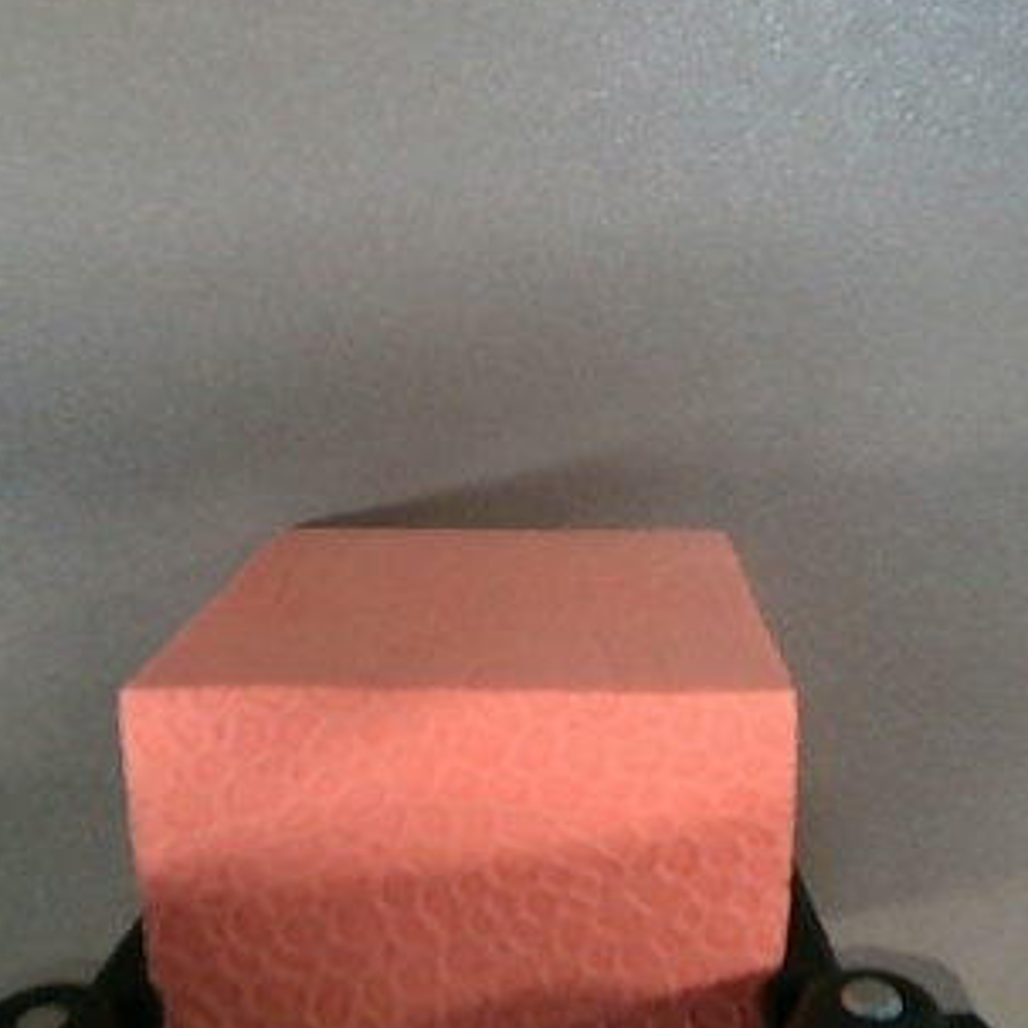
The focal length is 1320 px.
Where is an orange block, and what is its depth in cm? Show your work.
Position in the image: (459, 785)
Endpoints: (137, 865), (788, 865)
Apparent size = 788 - 137 = 651 px
True size ≈ 5.6 cm
Depth = focal length × true size / apparent size = 1320 × 5.6 / 651 = 11.4 cm
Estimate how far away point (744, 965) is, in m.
0.12
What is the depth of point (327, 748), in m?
0.11
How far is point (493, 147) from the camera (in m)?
0.16
